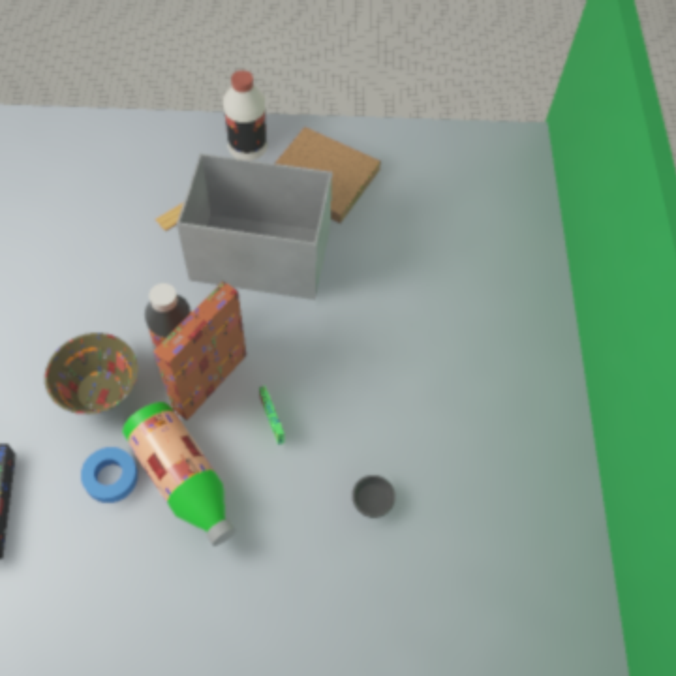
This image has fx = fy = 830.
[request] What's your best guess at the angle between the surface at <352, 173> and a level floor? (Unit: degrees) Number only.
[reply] 0
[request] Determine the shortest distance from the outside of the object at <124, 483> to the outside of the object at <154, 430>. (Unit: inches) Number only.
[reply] 0.3
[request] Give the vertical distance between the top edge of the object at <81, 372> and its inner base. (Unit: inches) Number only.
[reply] 1.9
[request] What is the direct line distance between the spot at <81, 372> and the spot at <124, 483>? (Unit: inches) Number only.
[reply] 6.4
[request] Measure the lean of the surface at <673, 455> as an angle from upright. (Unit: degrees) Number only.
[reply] 0
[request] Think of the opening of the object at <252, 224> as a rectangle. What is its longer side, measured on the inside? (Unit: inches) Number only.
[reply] 6.6
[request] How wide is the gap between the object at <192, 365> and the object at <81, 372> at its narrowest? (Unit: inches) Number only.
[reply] 1.6
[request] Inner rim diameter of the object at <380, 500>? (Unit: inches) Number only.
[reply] 1.8
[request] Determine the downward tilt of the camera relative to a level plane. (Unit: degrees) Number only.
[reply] 60
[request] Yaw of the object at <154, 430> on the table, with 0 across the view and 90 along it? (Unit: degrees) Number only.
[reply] 54
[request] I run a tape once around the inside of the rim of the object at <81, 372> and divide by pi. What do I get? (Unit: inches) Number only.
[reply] 4.1
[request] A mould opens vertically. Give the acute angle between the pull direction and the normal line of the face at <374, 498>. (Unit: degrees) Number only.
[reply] 1
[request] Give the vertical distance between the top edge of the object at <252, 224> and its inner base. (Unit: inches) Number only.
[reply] 4.7
